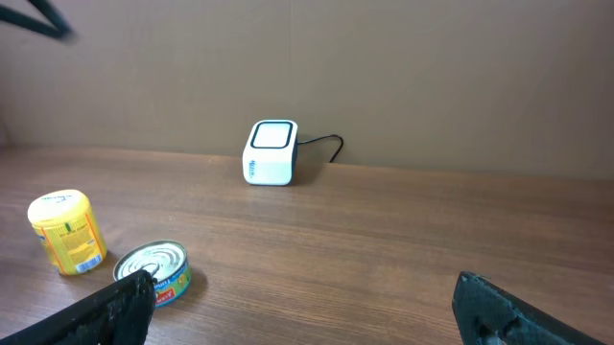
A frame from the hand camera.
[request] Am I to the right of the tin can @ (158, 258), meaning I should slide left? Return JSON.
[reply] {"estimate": true}
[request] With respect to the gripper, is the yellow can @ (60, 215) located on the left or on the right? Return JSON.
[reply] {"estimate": "left"}
